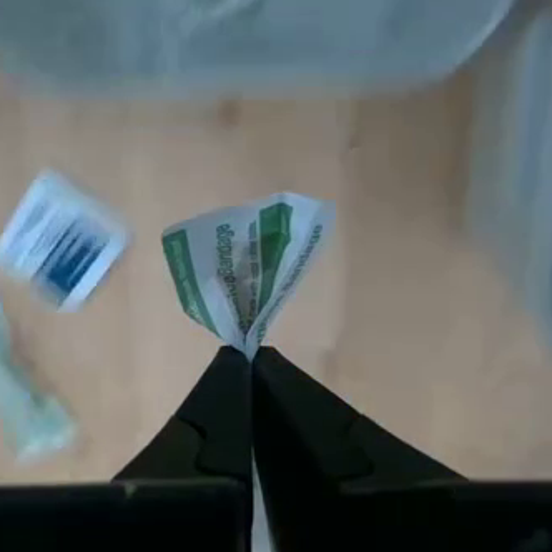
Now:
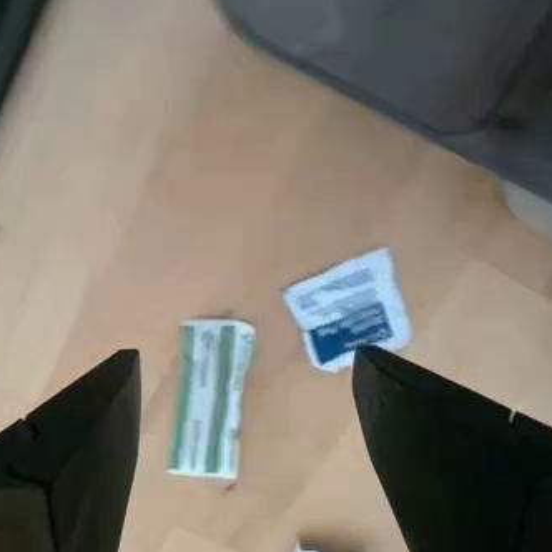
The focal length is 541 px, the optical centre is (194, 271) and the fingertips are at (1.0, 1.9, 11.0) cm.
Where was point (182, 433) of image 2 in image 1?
[4, 424]
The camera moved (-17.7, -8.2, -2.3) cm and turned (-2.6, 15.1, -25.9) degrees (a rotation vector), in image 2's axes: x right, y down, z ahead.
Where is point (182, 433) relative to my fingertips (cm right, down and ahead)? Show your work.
Same point in image 1: (4, 424)
Lens distortion: small
Without the rotation = (4, 424) rotated by (2.6, -15.1, 25.9) degrees = (-223, 273)
Shift in x = -223 − 182 = -405 px
Pixels from centre = -223 − 194 = -417 px
Depth = (focal length × move right − pixels from centre × move ahead) / shift = (541 × (-17.7) − (-417) × (-2.3)) / (-405) = (-9575.7 − 959.1) / (-405) = -10534.8 / (-405) = 26.0 cm
Right of the camera = (x − centre x) × depth / focal length = (182 − 194) × 26.0 / 541 = -0.6 cm
Down from the camera = (y − centre y) × depth / focal length = (433 − 271) × 26.0 / 541 = 7.8 cm
From the fingertips = (right, down, depth) − fingertips = (-0.6, 7.8, 26.0) − (1.0, 1.9, 11.0) = (-1.6, 5.9, 15.0) cm
Is that point where the fingertips would close? no
